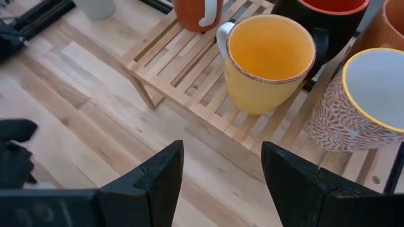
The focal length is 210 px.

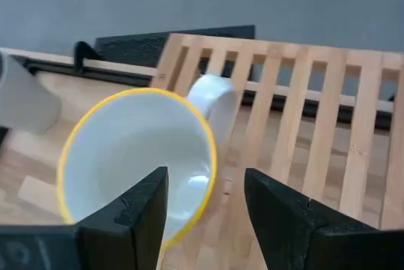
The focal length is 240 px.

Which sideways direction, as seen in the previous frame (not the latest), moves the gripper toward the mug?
right

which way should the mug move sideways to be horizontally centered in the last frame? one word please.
right

